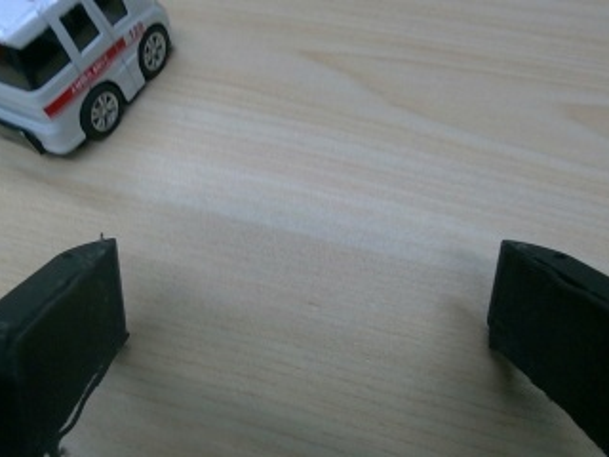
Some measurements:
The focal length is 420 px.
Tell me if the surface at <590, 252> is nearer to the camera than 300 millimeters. yes
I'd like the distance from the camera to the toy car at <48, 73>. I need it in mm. That's 100 millimeters.
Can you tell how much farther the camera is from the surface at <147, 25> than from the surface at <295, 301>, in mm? Roughly 20 millimeters.
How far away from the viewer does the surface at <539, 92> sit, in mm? 141 millimeters.
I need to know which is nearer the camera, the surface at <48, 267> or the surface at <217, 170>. The surface at <48, 267> is closer.
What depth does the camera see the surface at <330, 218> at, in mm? I'd estimate 115 millimeters.
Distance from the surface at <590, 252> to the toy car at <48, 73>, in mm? Approximately 148 millimeters.
